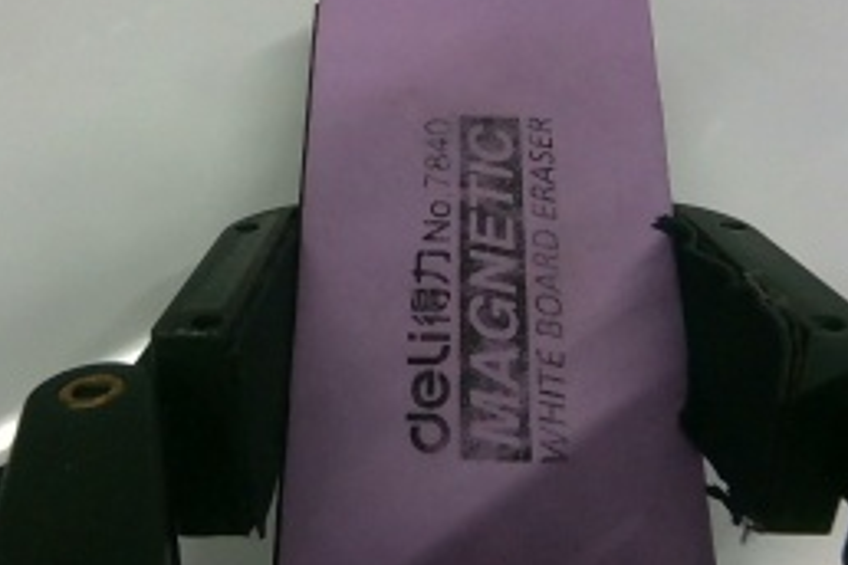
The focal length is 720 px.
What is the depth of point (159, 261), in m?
0.12
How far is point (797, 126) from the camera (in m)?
0.13
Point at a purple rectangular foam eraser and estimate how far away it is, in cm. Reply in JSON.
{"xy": [494, 474], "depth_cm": 7.7}
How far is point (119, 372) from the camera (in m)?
0.07
